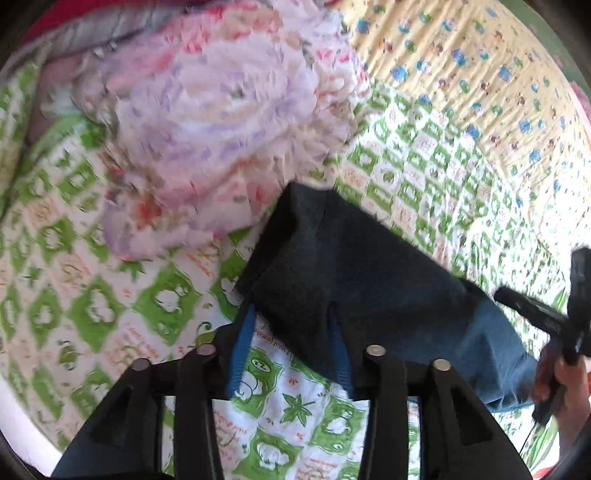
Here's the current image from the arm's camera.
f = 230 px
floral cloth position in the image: 222,122
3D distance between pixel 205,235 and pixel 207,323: 6 centimeters.
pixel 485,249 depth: 29 centimeters.
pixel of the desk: No desk visible.
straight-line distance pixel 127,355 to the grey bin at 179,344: Not in frame.
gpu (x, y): Not in frame.
